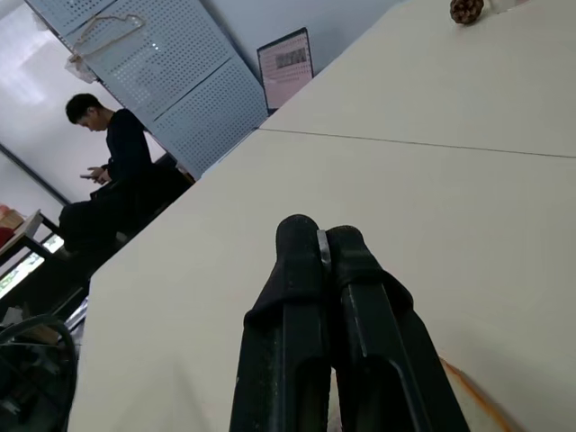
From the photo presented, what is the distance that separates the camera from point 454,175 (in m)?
0.26

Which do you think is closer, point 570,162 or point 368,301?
point 368,301

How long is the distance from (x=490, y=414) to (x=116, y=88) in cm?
150.7

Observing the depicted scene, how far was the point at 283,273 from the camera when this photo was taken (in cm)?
7.3

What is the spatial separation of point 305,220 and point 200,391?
8.13 inches

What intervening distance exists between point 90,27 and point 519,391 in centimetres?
155.0

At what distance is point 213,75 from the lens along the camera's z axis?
4.786 feet

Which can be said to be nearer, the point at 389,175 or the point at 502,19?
the point at 389,175

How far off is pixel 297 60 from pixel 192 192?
1.848 feet

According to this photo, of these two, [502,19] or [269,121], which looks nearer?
[502,19]

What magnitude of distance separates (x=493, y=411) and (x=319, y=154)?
1.078ft

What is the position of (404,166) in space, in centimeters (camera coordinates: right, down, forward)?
(10.4, -4.2, 30.5)

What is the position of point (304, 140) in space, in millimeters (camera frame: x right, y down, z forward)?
(29, -104, 492)

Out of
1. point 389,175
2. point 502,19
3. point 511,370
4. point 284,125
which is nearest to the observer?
point 511,370

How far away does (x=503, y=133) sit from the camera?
0.26m

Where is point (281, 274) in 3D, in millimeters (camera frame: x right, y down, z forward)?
(-1, 12, 73)

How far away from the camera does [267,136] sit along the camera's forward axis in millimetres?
613

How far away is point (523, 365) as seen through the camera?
0.15 meters

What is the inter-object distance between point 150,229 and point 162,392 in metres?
0.39

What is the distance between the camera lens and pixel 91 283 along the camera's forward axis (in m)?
0.58

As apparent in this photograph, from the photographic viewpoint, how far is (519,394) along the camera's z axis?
5.60 inches

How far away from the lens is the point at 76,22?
4.024 ft

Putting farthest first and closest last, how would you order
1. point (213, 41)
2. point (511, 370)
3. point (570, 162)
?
point (213, 41) → point (570, 162) → point (511, 370)
